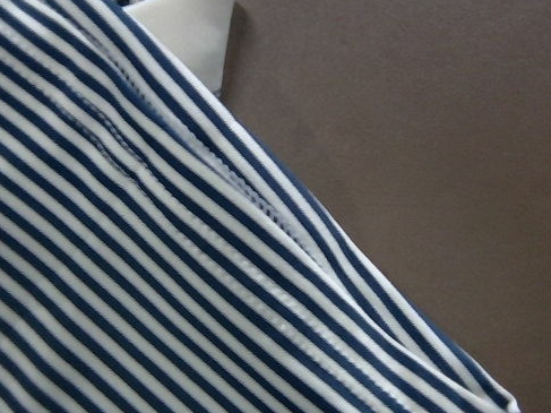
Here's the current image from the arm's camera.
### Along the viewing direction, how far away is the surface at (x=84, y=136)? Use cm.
15.1 centimeters

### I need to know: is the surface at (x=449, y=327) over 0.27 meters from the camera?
No

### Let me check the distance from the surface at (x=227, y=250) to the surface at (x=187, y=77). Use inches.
2.0 inches

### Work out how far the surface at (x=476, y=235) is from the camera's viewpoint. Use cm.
15.9 centimeters

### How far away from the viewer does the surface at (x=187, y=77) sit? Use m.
0.149 meters

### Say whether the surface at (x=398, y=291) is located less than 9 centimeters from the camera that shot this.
No

